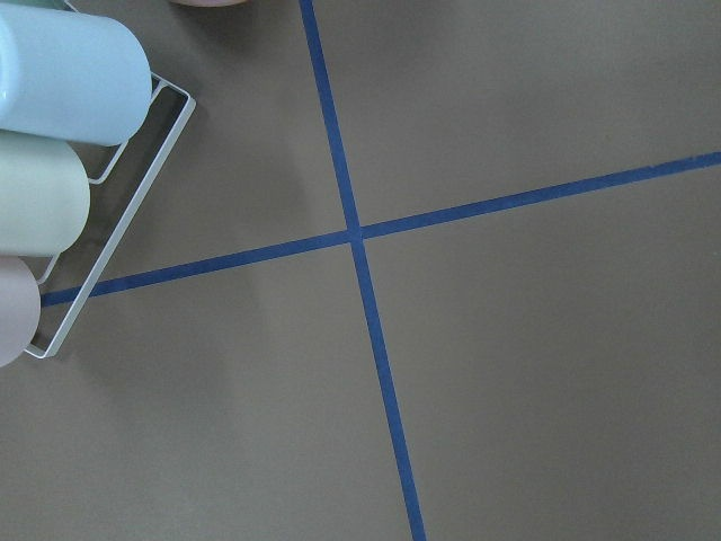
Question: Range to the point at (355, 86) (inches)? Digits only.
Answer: 16.0

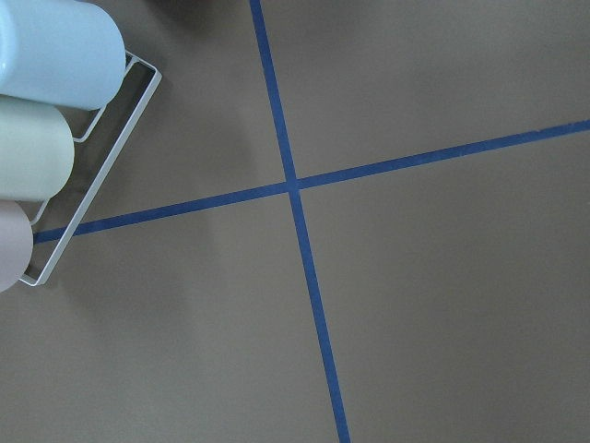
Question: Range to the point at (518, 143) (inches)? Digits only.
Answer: 15.8

